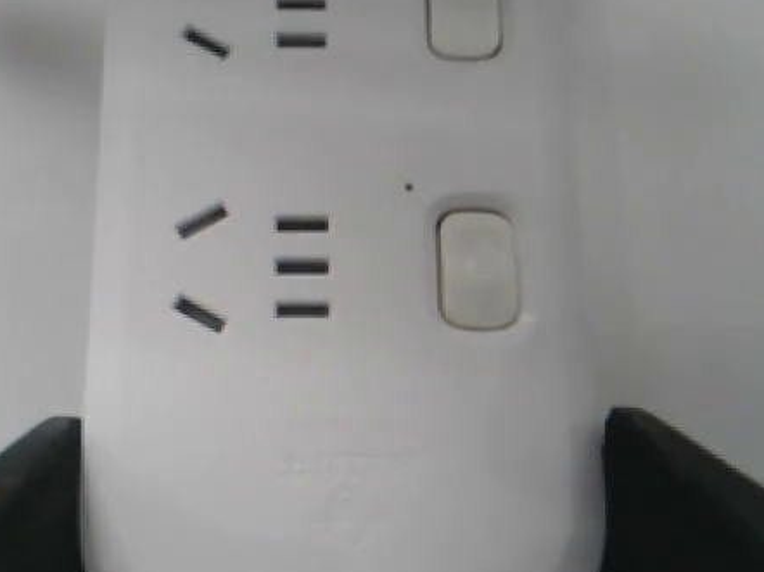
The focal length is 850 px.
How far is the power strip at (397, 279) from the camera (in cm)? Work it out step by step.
Real size ≈ 6.1 cm
Opposite edges: (92, 279), (569, 279)
Apparent size = 569 - 92 = 477 px
Depth = focal length * real size / apparent size = 850 * 6.1 / 477 = 10.9 cm
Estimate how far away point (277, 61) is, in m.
0.113
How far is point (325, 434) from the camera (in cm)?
10.2
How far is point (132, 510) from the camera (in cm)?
10.0
